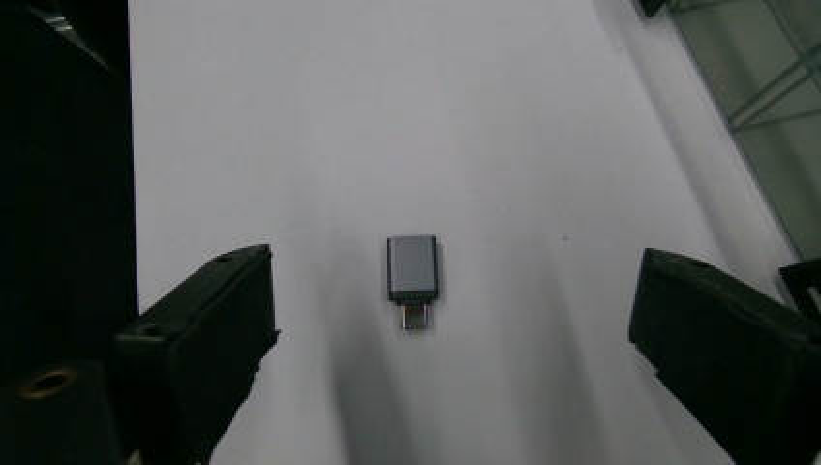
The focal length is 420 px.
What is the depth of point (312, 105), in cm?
14.6
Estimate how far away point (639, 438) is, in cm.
11.2
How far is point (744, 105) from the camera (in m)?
0.127
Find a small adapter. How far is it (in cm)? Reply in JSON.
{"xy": [411, 248], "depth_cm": 12.3}
